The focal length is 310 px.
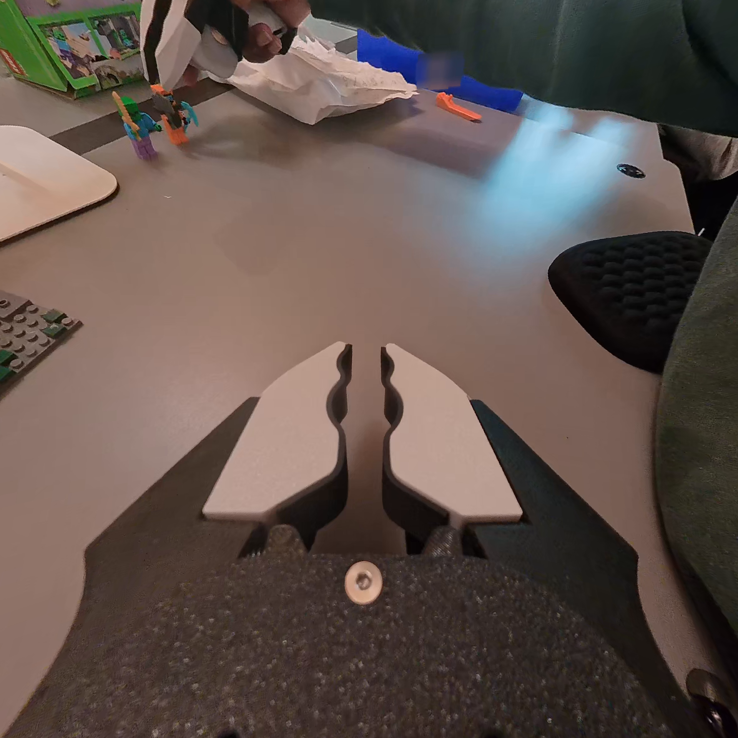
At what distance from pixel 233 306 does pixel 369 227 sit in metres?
0.139

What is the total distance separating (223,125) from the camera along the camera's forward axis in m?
0.345

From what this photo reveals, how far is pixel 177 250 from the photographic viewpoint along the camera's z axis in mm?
231

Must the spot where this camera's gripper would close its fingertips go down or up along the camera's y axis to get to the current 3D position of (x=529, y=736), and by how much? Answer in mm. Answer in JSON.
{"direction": "down", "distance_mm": 52}

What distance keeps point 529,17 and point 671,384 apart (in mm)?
297

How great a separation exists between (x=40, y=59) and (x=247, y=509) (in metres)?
0.529

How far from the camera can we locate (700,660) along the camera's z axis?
0.132m

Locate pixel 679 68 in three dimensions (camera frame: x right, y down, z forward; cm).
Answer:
(23.0, -22.3, 23.0)

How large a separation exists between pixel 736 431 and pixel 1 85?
69.5cm

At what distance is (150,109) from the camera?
34.8 centimetres

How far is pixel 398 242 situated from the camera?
10.47 inches

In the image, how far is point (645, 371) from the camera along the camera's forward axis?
0.216 m

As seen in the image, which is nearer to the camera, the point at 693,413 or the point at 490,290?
the point at 693,413

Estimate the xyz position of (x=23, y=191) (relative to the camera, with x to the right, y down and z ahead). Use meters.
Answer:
(-0.270, -0.138, 0.242)

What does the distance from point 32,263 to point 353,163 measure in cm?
28.6

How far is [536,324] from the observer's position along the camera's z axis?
9.05 inches

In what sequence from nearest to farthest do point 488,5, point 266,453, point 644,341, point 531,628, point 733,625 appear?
point 531,628
point 266,453
point 733,625
point 644,341
point 488,5

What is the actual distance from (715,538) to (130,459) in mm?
277

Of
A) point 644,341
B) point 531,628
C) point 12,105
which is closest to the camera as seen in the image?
point 531,628

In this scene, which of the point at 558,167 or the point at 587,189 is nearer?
the point at 587,189

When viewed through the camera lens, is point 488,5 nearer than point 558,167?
Yes

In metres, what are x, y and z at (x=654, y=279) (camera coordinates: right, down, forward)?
(0.224, -0.070, 0.242)

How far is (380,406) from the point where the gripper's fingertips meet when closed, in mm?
49

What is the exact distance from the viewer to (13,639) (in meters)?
0.114

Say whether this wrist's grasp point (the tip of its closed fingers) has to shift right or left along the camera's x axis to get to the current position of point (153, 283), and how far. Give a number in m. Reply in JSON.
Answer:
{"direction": "left", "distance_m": 0.147}

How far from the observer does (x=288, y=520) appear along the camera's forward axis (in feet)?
0.211

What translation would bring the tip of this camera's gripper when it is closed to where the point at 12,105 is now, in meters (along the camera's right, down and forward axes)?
(-0.367, -0.264, 0.176)
